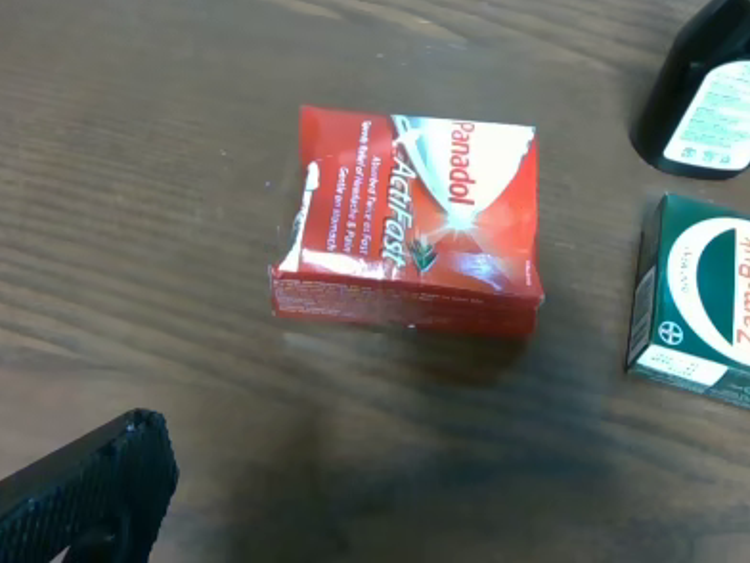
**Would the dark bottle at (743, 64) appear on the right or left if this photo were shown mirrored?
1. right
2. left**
2. left

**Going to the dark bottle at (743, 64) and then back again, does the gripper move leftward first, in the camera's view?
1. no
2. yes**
1. no

